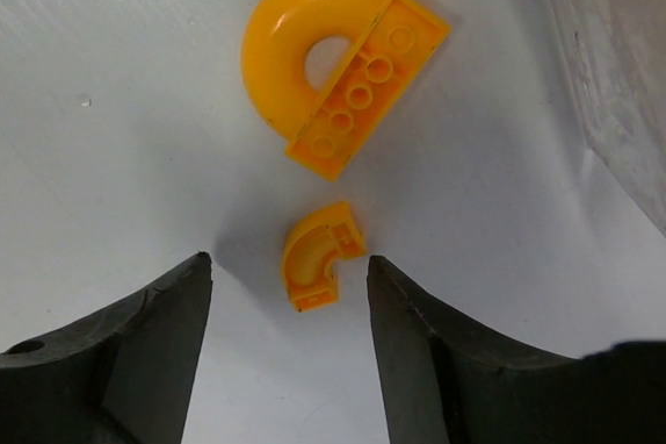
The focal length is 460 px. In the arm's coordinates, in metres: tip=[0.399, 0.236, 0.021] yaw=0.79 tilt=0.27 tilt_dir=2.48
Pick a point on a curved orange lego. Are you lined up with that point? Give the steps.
Curved orange lego: at (326, 236)
Going straight down, the gripper lands at: (287, 263)
Offset right in the image ~ 0.013 m
Offset up in the image ~ 0.013 m
Image right, in the arm's axes = (cos(yaw), sin(yaw)) = (cos(0.79), sin(0.79)) = (0.704, 0.710)
Image up, in the arm's axes = (-sin(yaw), cos(yaw)) = (-0.710, 0.704)
Move = offset right * image right + offset up * image up = 0.013 * (0.704, 0.710) + 0.013 * (-0.710, 0.704) = (0.000, 0.018) m
Target = tip + move = (0.399, 0.236) + (0.000, 0.018) = (0.399, 0.254) m
Distance to move = sqrt(0.000**2 + 0.018**2) = 0.018 m
Lined up (within 0.02 m)? 0.018 < 0.02, so yes
